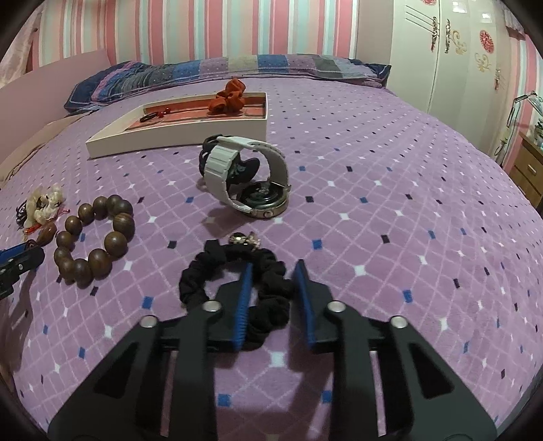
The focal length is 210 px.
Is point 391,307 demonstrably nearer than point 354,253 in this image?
Yes

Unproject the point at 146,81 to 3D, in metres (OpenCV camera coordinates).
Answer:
(-0.739, -0.801, 0.890)

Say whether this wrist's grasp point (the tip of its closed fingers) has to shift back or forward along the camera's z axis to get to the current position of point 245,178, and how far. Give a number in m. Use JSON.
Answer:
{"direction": "forward", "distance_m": 0.056}

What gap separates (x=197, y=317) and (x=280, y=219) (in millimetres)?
104

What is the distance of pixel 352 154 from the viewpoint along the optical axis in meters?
0.246

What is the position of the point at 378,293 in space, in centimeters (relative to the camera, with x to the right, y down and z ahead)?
(6.4, 4.6, 10.7)

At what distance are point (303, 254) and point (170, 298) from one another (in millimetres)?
88

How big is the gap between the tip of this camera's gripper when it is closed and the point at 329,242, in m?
0.045

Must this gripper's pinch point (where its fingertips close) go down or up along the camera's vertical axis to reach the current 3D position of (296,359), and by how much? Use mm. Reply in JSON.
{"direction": "down", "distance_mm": 35}

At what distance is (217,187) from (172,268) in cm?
6.1

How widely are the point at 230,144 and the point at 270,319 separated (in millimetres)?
104

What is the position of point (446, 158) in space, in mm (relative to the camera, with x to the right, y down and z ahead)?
(328, -108, 279)

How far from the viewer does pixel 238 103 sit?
37.4 centimetres

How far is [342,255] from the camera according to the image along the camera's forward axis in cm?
13.0

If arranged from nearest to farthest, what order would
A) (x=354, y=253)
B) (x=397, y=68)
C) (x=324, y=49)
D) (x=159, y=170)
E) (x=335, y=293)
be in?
(x=335, y=293) → (x=354, y=253) → (x=159, y=170) → (x=397, y=68) → (x=324, y=49)

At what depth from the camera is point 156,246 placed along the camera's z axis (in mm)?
137

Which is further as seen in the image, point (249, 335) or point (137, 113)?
point (137, 113)

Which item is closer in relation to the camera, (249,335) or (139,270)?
(249,335)

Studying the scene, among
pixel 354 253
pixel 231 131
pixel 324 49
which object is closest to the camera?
pixel 354 253

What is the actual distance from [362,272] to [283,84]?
83.0 centimetres

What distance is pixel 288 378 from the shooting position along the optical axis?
0.080 m

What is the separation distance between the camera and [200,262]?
0.114 meters

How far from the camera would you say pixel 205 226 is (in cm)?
15.5

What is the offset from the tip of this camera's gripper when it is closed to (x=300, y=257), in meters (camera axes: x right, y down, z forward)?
(0.018, -0.010, 0.003)

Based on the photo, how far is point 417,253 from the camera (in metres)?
0.127

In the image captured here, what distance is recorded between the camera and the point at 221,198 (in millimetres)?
138

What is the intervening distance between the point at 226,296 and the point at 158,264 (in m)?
0.068
